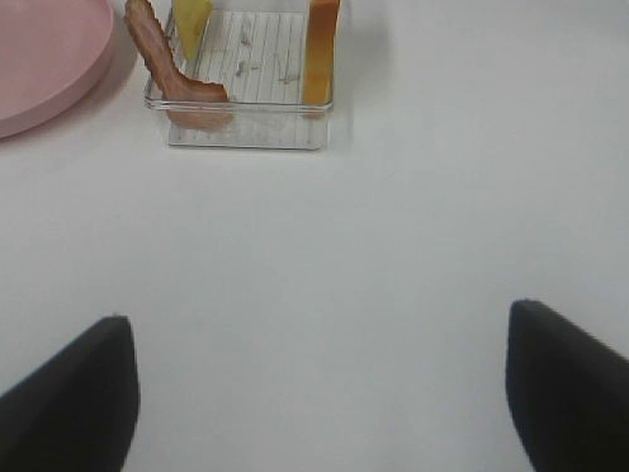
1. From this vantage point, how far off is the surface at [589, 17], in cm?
That's 56.7 centimeters.
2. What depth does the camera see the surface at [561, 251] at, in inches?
About 16.6 inches.
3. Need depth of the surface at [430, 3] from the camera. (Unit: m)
Estimated at 0.579 meters.
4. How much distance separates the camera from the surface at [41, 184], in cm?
Around 45.2 centimeters.
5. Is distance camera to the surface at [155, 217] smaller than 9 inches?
No
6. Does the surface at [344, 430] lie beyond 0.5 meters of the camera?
No
